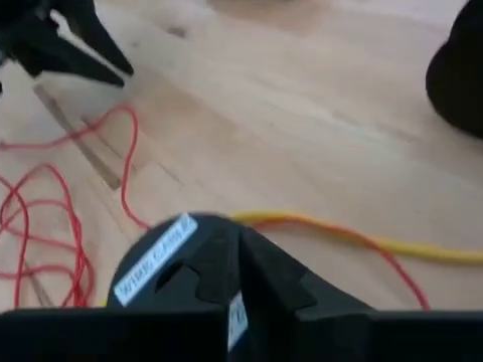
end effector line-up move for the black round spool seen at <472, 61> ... right by 3.8 inches, up by 2.2 inches
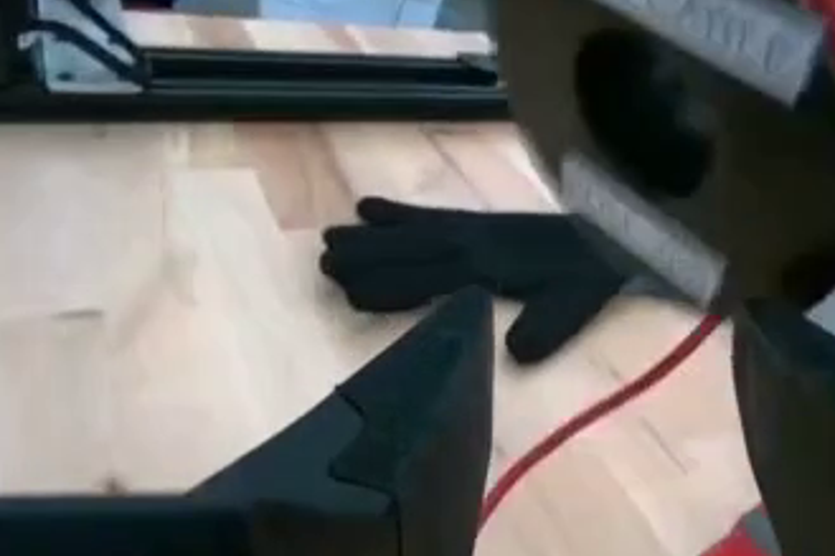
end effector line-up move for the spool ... right by 0.5 inches, up by 1.6 inches
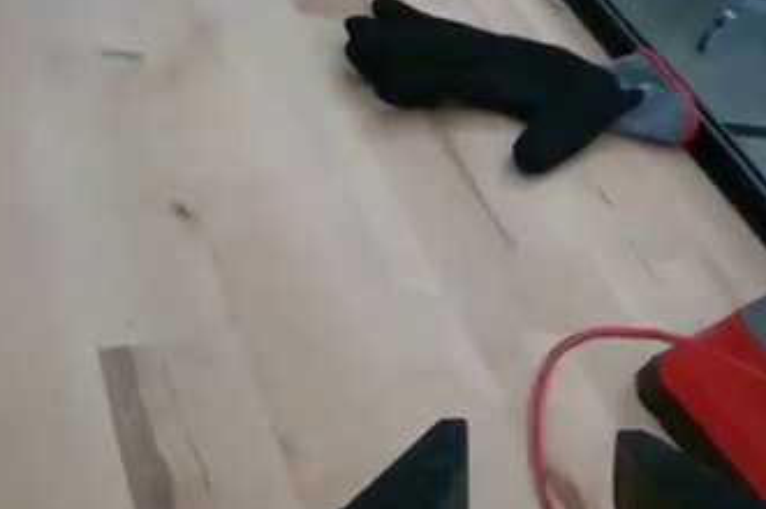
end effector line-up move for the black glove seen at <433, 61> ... left by 1.3 inches, up by 1.9 inches
